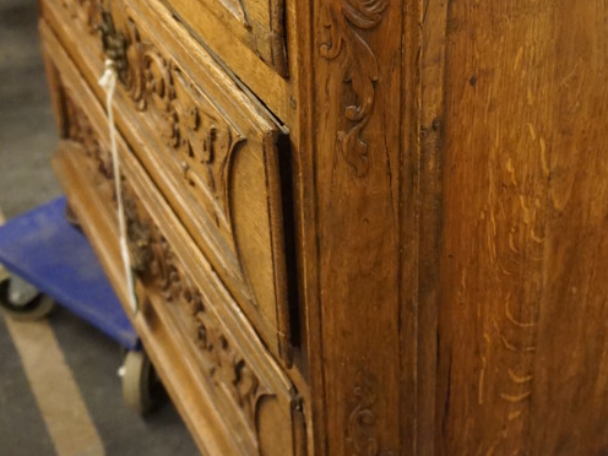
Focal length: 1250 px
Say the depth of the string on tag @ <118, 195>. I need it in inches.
58.8
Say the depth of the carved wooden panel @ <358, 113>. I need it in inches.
35.2
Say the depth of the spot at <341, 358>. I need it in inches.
38.7
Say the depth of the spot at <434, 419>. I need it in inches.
41.4
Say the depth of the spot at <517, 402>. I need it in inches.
43.1
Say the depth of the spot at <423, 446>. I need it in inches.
41.1
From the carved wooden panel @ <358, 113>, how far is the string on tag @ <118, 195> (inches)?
27.3
